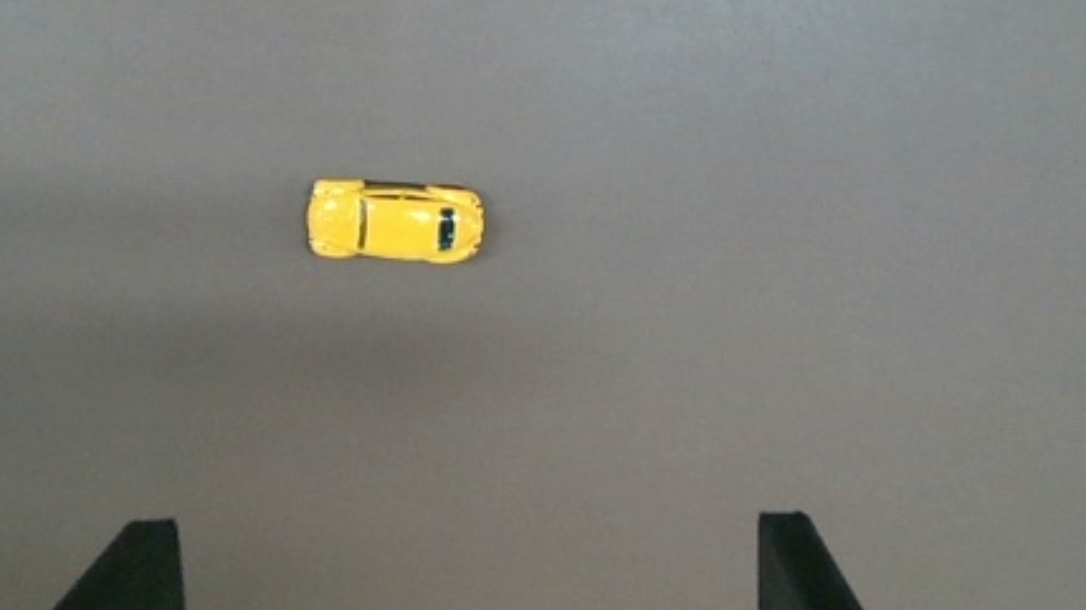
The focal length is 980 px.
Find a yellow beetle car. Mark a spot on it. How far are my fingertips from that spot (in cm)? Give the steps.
Where the fingertips would meet: pixel (472, 530), depth ≈ 16.4 cm
Yellow beetle car: pixel (411, 221), depth ≈ 57.4 cm
Ahead = object depth - fingertip depth = 57.4 - 16.4 = 41.0 cm
Right of the fingertips ≈ -6.3 cm
Down from the fingertips ≈ -3.2 cm
Total distance = √(ahead² + right² + down²) = √(41.0² + (-6.3)² + (-3.2)²) = 41.6 cm
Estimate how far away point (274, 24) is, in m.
0.604
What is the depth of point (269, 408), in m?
0.626
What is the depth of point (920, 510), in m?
0.626
